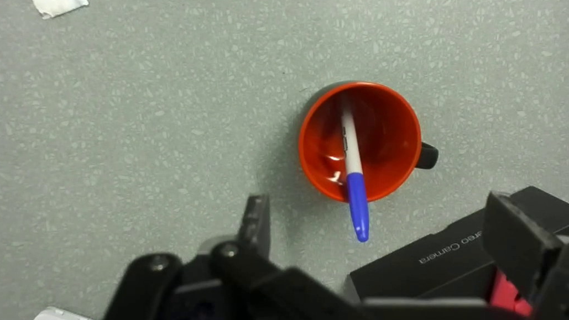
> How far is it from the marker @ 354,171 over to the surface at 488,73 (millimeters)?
Looks like 178 millimeters.
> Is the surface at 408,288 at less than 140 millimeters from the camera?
No
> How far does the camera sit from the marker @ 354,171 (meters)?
The depth is 0.302 meters.
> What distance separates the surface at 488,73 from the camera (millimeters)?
About 372 millimeters.
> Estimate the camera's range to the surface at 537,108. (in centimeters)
38.4 centimeters.
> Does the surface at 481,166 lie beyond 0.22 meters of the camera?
Yes
